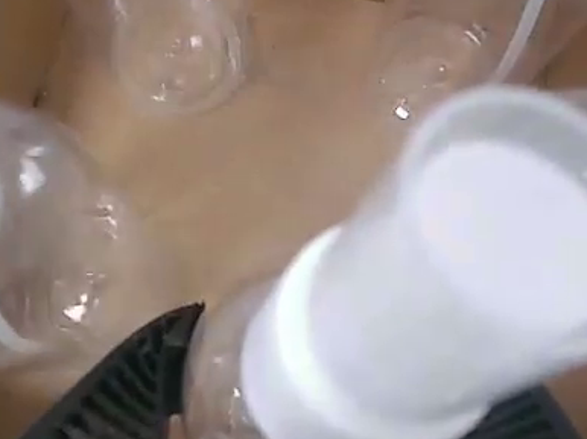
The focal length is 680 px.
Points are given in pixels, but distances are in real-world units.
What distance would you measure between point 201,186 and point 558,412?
144 mm

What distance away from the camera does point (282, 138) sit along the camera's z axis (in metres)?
0.227

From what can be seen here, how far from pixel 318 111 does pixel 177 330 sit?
12.5 centimetres

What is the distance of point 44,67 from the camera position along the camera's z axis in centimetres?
22.5

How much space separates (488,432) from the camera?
9.9 centimetres

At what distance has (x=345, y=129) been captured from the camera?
0.747 ft

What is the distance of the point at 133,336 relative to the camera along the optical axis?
4.66 inches

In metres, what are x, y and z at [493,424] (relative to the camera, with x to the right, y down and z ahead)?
(0.029, 0.030, 0.100)

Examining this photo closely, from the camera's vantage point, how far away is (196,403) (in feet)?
0.360

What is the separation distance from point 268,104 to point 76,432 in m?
0.151

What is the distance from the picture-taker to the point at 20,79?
0.694 feet

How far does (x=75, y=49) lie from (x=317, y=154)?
8.7 cm

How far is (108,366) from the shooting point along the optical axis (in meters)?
0.111

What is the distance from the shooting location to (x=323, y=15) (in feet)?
0.775

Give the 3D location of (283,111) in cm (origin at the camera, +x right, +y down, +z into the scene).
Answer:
(-0.3, -3.6, 22.9)

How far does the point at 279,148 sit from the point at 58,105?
0.073 m

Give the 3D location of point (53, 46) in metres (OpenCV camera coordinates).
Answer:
(-0.078, -0.057, 0.227)
